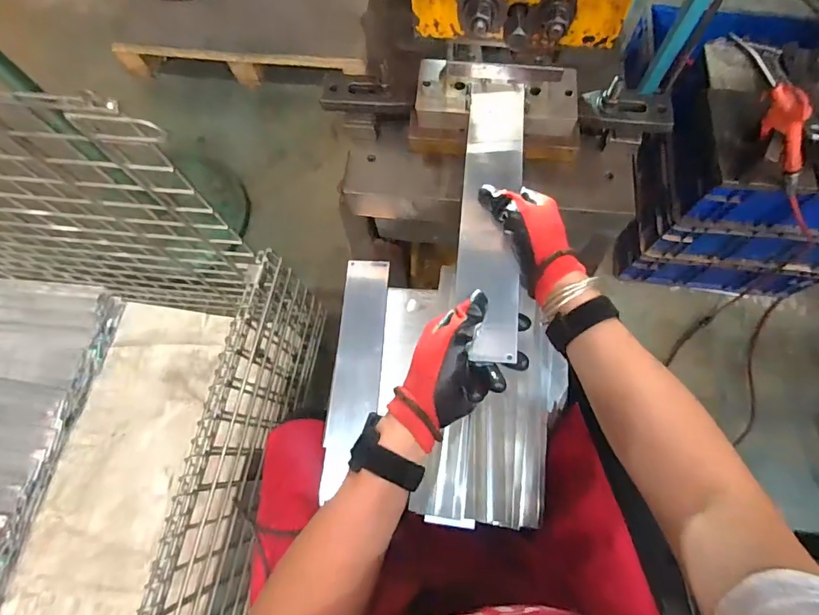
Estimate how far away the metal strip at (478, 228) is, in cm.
47.6
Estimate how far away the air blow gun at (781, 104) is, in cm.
67.5
